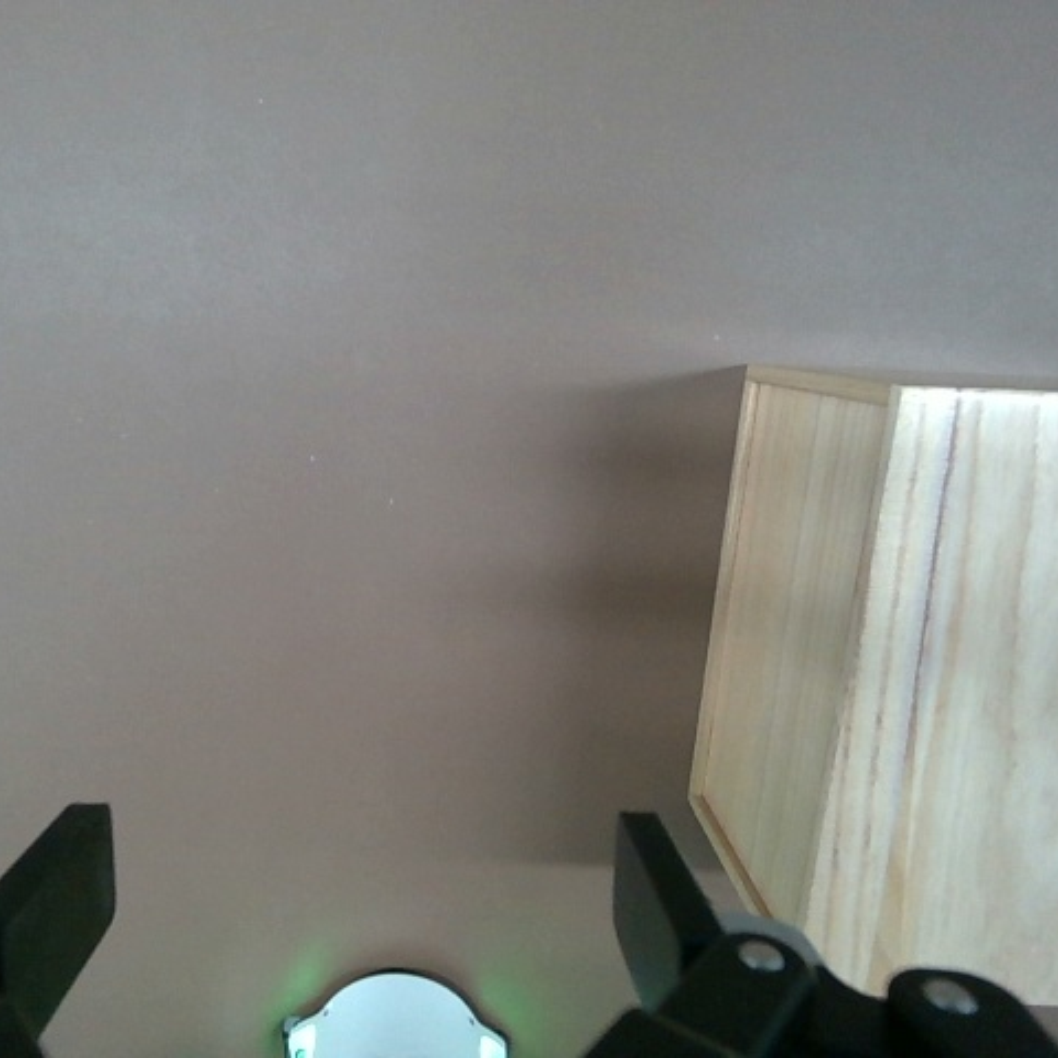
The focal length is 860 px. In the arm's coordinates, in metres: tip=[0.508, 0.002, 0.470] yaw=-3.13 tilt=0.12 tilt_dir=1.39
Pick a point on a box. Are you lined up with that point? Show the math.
Box: pixel (929, 704)
Where the gripper would land: (419, 493)
Offset right in the picture ≈ 0.268 m
Offset up in the picture ≈ -0.085 m
Picture right, in the arm's axes = (cos(yaw), sin(yaw)) = (cos(-3.13), sin(-3.13)) = (-1.000, -0.012)
Picture up, in the arm's axes = (-sin(yaw), cos(yaw)) = (0.012, -1.000)
Move = offset right · picture right + offset up · picture up = 0.268 · (-1.000, -0.012) + (-0.085) · (0.012, -1.000) = (-0.269, 0.082) m
New position = tip + move = (0.508, 0.002) + (-0.269, 0.082) = (0.239, 0.084) m
Distance to move = √((-0.269)² + 0.082²) = 0.281 m
Lined up (within 0.02 m)? 0.281 ≥ 0.02, so no
